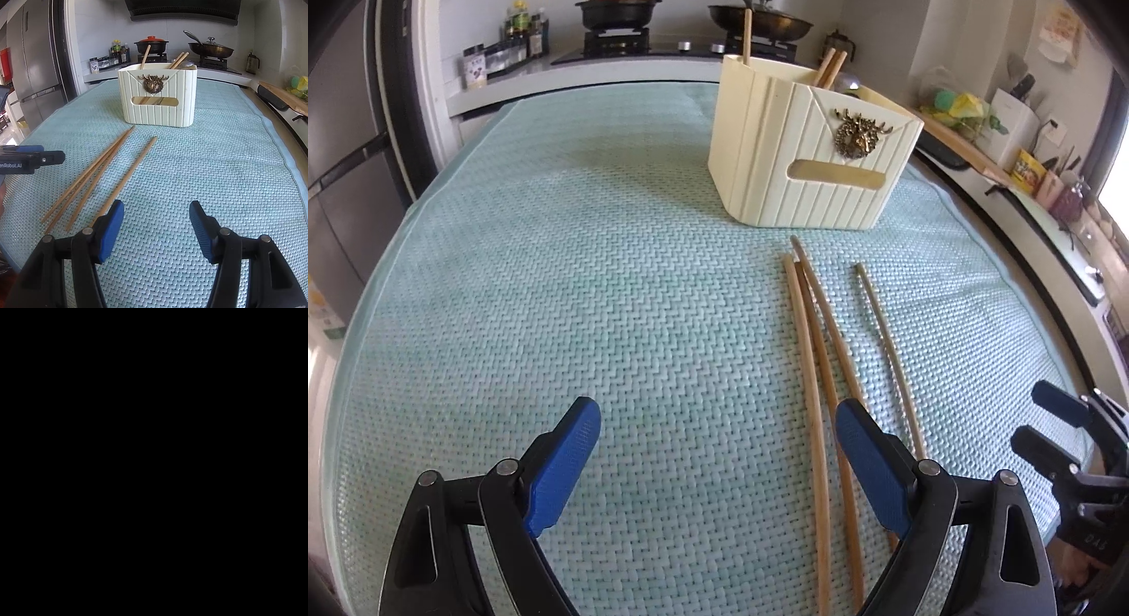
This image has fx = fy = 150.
From the camera's viewpoint, the farther of the spot at pixel (257, 219) and the spot at pixel (196, 203) is the spot at pixel (257, 219).
Of the spot at pixel (269, 161) and the spot at pixel (139, 198), the one sitting further away is the spot at pixel (269, 161).
Measured in 3D, the distance from the spot at pixel (247, 213) to the spot at pixel (196, 203) is eleven centimetres.
The distance from the camera to the spot at pixel (246, 238) is six centimetres.
The estimated distance from the spot at pixel (235, 226) to the spot at pixel (257, 219) is four centimetres.
The distance between the camera and the spot at pixel (235, 226) comes out to fourteen centimetres.
